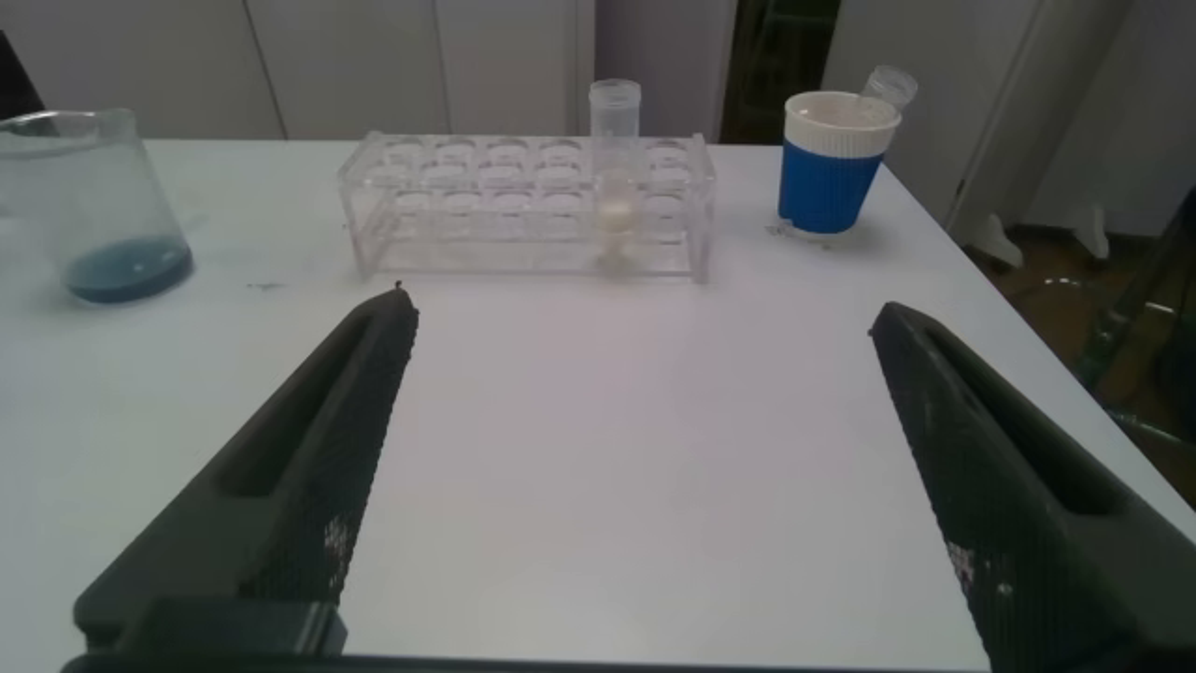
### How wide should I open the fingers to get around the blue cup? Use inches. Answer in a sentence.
The true width of the blue cup is 2.5 inches.

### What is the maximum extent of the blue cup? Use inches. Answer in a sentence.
Measured end to end, the blue cup is approximately 4.1 inches.

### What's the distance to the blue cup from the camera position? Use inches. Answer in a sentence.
Relative to the camera, the blue cup sits at a depth of 17.2 inches.

